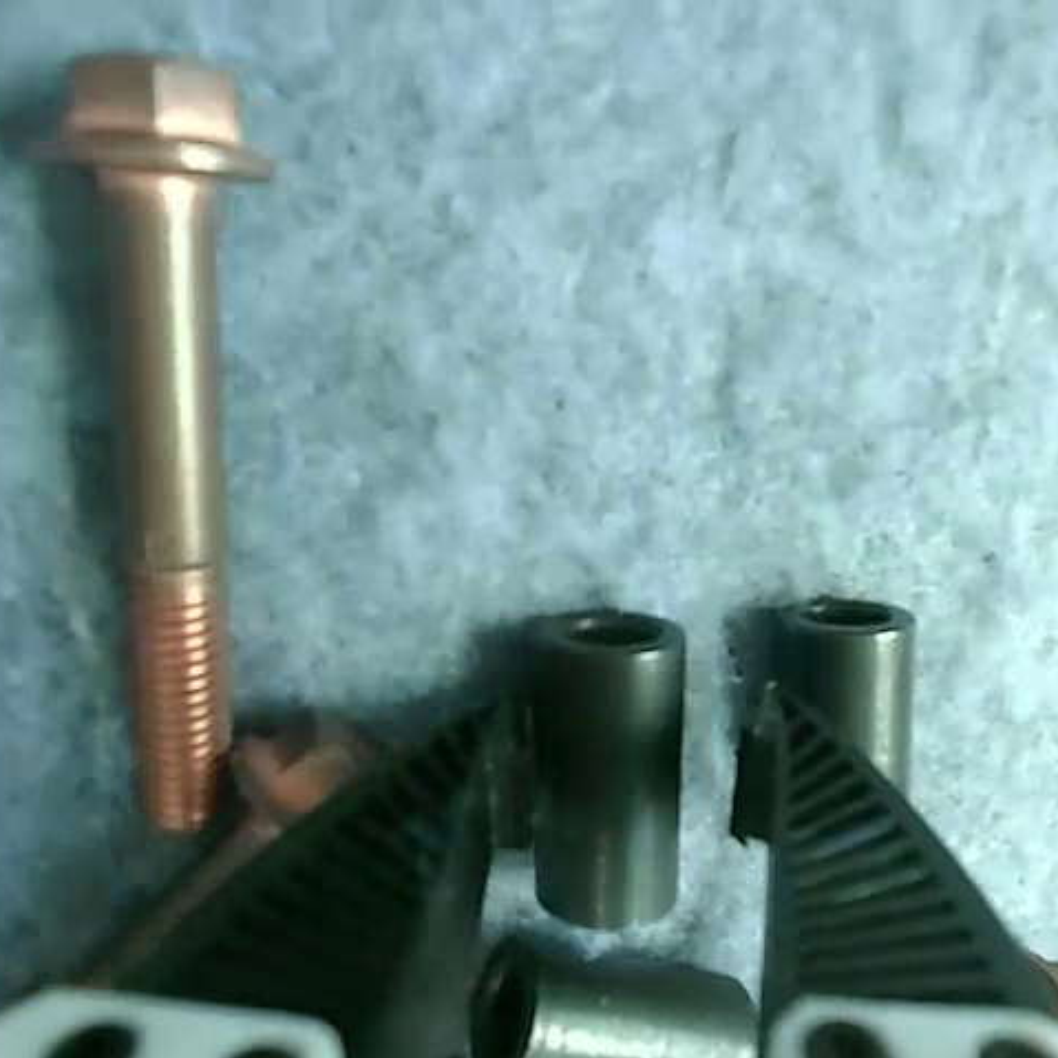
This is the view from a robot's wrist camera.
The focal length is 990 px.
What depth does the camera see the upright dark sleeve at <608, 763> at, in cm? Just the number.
10.9
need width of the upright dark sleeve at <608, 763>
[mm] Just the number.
17
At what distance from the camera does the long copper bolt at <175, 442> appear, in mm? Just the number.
95
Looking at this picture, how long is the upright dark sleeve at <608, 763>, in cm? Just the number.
3.7
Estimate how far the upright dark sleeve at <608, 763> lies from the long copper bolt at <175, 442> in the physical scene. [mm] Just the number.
55
